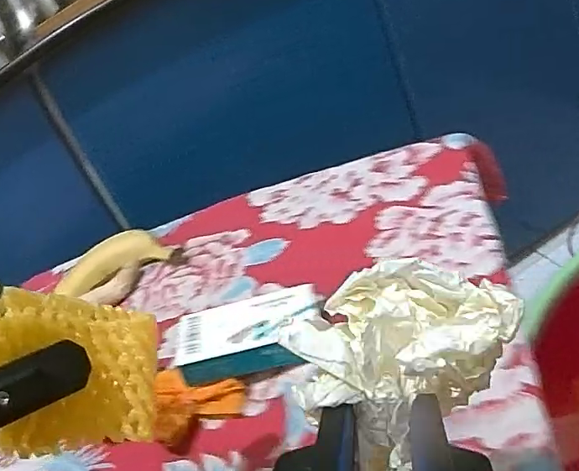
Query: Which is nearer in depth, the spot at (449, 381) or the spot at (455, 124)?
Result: the spot at (449, 381)
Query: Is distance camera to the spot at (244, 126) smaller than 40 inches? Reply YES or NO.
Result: YES
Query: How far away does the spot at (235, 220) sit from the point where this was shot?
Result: 19.2 inches
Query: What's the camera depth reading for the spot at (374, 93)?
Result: 29.6 inches
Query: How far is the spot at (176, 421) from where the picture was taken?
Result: 11.1 inches
